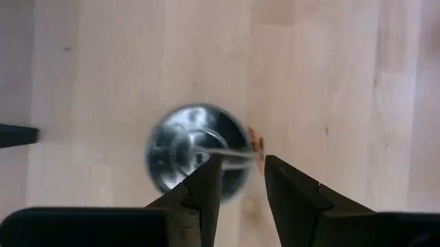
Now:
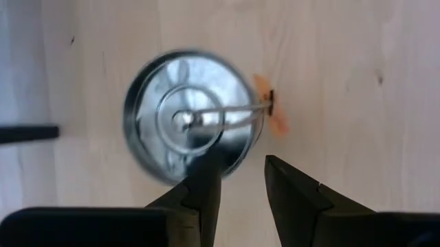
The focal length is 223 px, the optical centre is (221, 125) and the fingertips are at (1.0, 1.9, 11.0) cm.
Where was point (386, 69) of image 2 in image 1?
[331, 123]
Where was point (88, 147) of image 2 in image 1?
[69, 154]
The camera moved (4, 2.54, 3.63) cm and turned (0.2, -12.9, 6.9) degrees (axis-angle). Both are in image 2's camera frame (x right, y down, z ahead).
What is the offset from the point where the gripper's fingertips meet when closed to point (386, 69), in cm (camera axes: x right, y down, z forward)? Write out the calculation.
Same point in image 1: (331, 123)
Lens distortion: small
With the camera's turn undone = (331, 123) rotated by (-0.2, 12.9, -6.9) degrees = (401, 105)
Shift in y = 105 - 69 = 36 px
Pixels from centre = 105 - 125 = -20 px
Depth = (focal length * move down - pixels from centre * move ahead) / shift = (223 * 2.54 - (-20) * 3.63) / 36 = (566.42 - (-72.6)) / 36 = 639.02 / 36 = 17.8 cm
Right of the camera: about 13.3 cm
Down from the camera: about -4.6 cm
From the fingertips = (right, down, depth) - fingertips = (13.3, -4.6, 17.8) - (1.0, 1.9, 11.0) = (12.3, -6.5, 6.8) cm
If I closed now, would that point be between the fingertips? no
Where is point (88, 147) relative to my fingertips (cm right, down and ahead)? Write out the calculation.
Same point in image 1: (69, 154)
Lens distortion: small
With the camera's turn undone = (69, 154) rotated by (-0.2, 12.9, -6.9) degrees = (137, 165)
Shift in x = 137 - 88 = 49 px
Pixels from centre = 137 - 221 = -84 px
Depth = (focal length * move right - pixels from centre * move ahead) / shift = (223 * 4 - (-84) * 3.63) / 49 = (892 - (-304.92)) / 49 = 1196.92 / 49 = 24.4 cm
Right of the camera: about -14.7 cm
Down from the camera: about 2.4 cm
From the fingertips = (right, down, depth) - fingertips = (-14.7, 2.4, 24.4) - (1.0, 1.9, 11.0) = (-15.7, 0.5, 13.4) cm
If I closed now, would that point be between the fingertips? no
